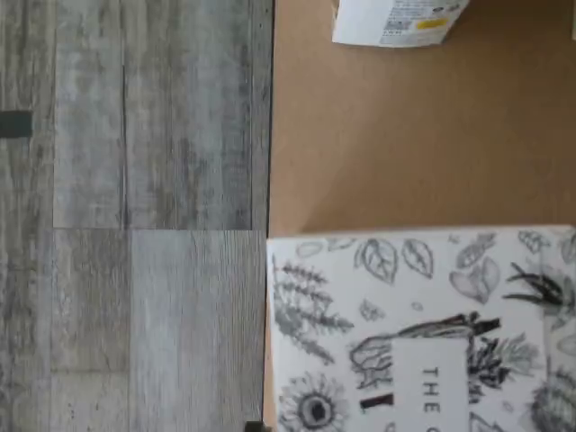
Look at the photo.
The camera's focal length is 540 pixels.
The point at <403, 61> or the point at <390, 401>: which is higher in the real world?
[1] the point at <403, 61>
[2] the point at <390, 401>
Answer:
[2] the point at <390, 401>
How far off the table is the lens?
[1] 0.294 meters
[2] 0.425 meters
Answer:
[1] 0.294 meters
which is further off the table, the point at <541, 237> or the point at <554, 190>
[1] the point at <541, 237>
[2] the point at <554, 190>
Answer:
[1] the point at <541, 237>
